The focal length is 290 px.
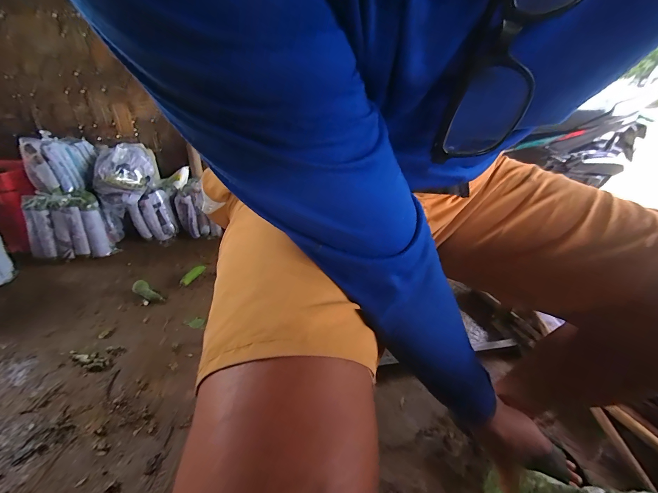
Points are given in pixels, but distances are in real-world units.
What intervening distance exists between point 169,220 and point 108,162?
1.057 ft

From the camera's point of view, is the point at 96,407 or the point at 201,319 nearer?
the point at 96,407

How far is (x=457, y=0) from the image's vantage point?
5.55 inches

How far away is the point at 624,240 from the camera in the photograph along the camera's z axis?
0.30 metres

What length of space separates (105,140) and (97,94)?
0.773 ft

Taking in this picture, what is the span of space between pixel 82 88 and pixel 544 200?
82.79 inches

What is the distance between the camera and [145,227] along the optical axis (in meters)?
1.31

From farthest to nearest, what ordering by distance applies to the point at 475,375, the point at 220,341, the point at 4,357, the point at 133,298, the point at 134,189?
the point at 134,189
the point at 133,298
the point at 4,357
the point at 475,375
the point at 220,341

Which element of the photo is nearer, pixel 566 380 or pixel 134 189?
pixel 566 380

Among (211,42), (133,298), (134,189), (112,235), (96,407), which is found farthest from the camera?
(112,235)

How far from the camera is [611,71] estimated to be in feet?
0.61

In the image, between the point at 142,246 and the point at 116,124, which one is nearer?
the point at 142,246

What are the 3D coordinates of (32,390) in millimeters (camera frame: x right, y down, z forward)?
(-695, 336, 682)

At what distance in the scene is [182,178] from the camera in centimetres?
177.5

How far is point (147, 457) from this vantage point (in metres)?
0.57

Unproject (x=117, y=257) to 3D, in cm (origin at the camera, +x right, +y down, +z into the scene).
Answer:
(-87.9, 4.7, 121.3)

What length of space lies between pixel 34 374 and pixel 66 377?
89 mm

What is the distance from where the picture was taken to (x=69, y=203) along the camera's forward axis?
1079mm

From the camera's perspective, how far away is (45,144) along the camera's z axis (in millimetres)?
1106

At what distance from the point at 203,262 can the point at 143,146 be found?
0.92 metres

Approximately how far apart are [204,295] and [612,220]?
102.6 cm

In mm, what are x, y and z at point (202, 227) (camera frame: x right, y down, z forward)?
(-594, -89, 1370)

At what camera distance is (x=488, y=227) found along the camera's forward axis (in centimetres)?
35.4
